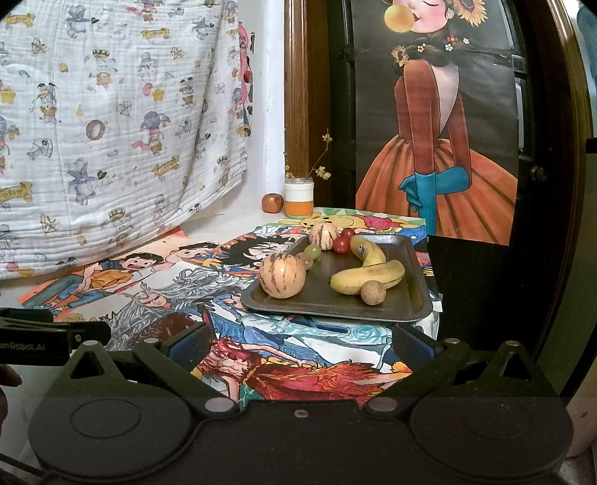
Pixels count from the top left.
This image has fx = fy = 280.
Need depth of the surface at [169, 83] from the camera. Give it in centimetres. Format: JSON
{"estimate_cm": 41.5}
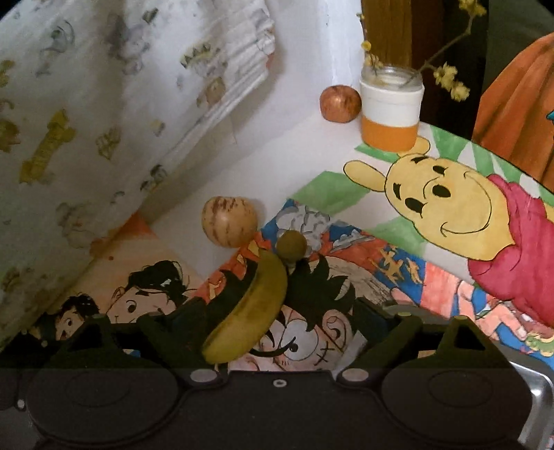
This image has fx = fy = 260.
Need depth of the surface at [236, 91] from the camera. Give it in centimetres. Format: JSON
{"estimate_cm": 25.5}
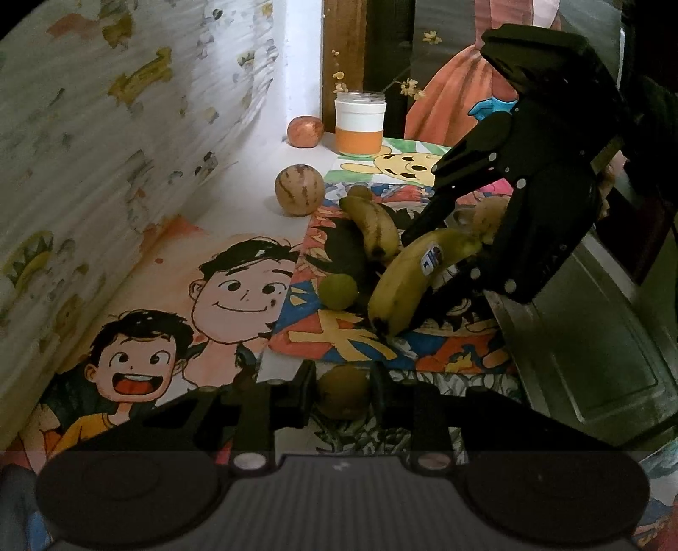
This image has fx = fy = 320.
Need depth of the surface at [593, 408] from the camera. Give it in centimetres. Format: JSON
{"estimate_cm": 14.5}
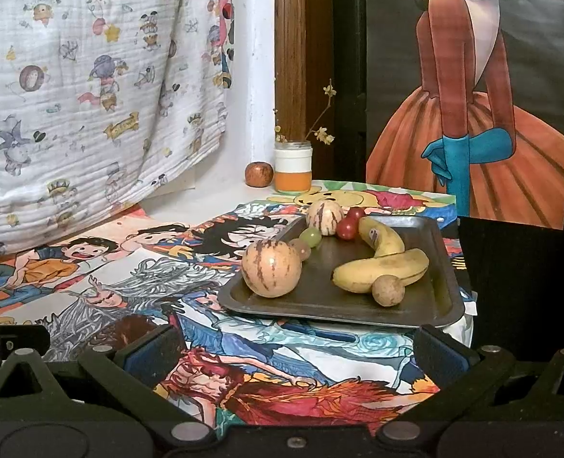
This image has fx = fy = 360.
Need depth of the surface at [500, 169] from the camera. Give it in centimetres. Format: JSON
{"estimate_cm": 80.5}
